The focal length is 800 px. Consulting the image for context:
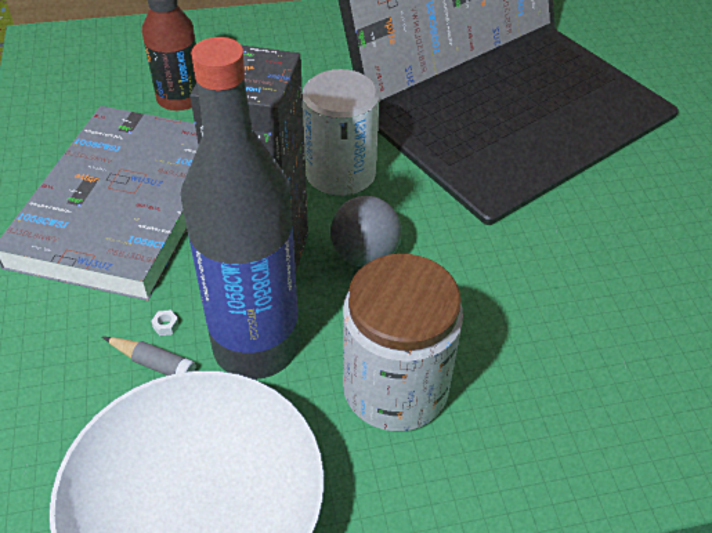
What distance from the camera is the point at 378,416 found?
2.076 ft

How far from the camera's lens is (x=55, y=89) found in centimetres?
93.0

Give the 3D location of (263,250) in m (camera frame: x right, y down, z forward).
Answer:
(-0.065, -0.011, 0.564)

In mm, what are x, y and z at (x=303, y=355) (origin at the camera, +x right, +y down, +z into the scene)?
(-45, 77, 697)

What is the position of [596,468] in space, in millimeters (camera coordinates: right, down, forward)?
(190, 160, 632)

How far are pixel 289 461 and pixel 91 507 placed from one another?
5.64 inches

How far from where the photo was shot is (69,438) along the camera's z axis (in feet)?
2.111

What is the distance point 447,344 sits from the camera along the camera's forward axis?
22.67 inches

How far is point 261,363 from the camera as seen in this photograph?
665 mm

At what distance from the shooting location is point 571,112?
0.901 m

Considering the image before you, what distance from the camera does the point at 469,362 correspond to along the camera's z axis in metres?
0.695

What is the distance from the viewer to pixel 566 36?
3.279 ft

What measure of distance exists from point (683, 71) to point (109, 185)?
0.693 meters

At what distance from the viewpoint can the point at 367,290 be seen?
0.582 metres
